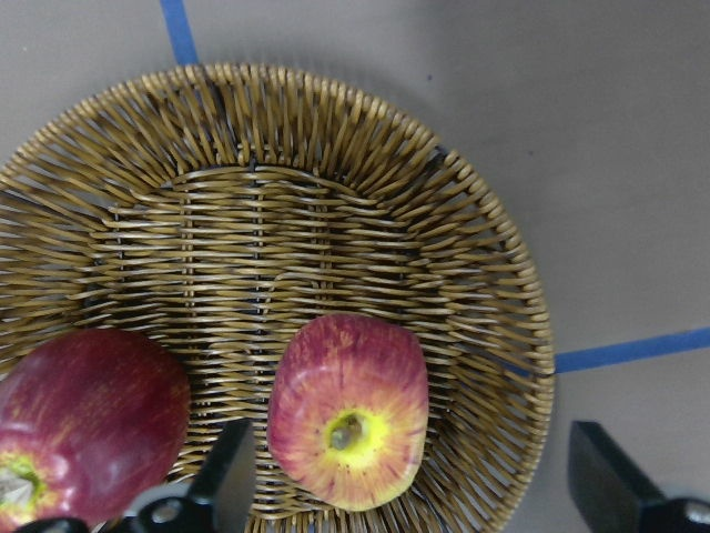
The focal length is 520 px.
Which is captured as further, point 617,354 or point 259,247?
point 617,354

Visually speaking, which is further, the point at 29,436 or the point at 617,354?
the point at 617,354

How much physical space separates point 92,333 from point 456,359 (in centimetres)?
17.5

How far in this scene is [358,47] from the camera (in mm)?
244

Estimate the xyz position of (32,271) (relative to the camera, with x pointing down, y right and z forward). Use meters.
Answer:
(0.002, -0.156, 0.243)

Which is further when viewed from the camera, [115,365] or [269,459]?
[269,459]

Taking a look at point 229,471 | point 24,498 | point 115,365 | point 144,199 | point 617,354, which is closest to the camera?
point 229,471

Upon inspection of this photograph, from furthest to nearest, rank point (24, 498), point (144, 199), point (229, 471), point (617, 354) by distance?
1. point (617, 354)
2. point (144, 199)
3. point (24, 498)
4. point (229, 471)

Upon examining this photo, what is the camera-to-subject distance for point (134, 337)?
0.821ft

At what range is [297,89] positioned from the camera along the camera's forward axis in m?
0.207

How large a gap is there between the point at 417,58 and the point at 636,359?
0.192 m

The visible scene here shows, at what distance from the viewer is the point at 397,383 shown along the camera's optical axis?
20.8cm

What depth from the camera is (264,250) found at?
25.2 cm

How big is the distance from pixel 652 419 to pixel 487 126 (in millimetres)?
183

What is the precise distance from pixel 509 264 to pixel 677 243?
102 millimetres

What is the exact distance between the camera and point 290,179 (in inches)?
9.76

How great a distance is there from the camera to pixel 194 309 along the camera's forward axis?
262mm

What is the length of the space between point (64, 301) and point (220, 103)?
0.128 m

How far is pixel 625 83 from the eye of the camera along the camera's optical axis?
0.797 ft

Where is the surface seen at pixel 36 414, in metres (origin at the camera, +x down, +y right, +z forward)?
(0.059, -0.130, 0.204)

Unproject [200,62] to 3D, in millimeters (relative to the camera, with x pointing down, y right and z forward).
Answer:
(-98, -79, 249)

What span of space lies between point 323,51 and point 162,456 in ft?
0.650

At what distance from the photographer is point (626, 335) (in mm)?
272
